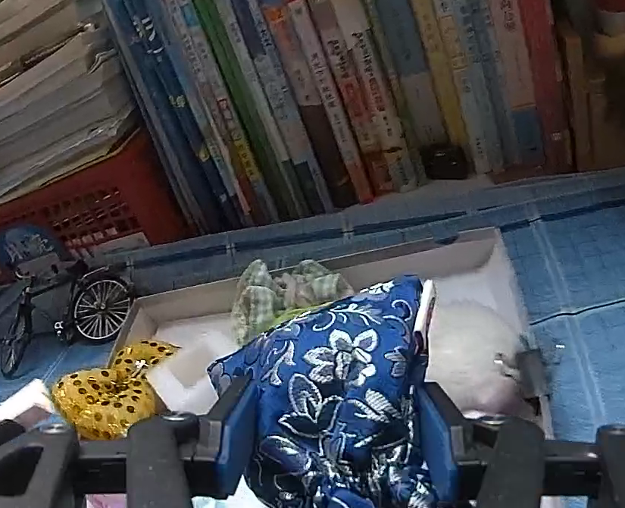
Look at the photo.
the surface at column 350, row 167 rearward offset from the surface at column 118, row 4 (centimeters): 11.7
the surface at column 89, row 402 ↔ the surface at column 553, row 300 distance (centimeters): 32.1
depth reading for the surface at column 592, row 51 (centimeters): 40.3
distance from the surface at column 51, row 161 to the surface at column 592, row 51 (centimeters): 47.0
